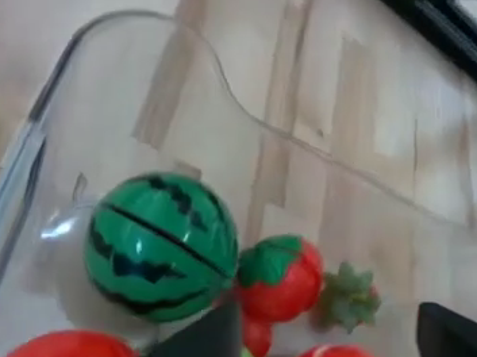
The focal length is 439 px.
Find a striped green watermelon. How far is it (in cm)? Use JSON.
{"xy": [160, 246], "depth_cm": 15.9}
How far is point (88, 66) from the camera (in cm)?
22.7
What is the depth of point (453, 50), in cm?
48.3
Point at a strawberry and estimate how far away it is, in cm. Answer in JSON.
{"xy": [277, 279], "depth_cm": 20.8}
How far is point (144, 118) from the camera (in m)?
0.237
